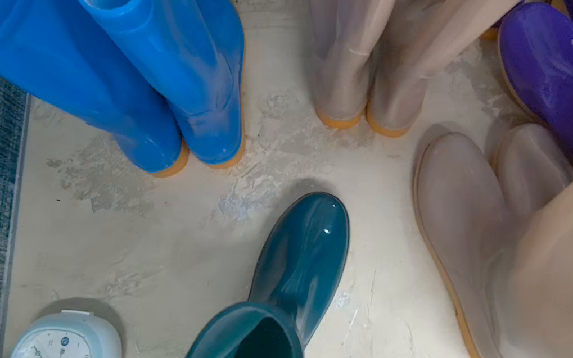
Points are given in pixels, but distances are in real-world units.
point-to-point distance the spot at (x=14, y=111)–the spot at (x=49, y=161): 9.1 cm
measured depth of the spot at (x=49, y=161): 48.5 cm
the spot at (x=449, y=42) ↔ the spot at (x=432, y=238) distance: 20.4 cm
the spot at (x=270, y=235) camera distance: 40.3 cm
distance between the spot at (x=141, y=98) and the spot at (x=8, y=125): 28.3 cm
